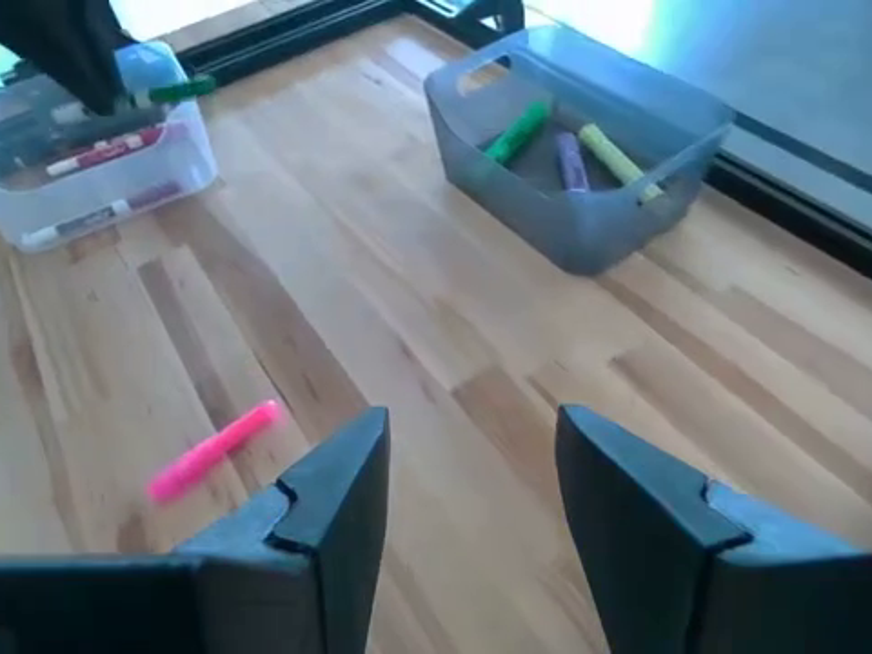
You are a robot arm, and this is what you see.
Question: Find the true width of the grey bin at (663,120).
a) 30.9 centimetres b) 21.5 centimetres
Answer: b

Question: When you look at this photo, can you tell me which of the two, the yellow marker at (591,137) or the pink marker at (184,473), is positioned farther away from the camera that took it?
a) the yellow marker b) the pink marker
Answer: a

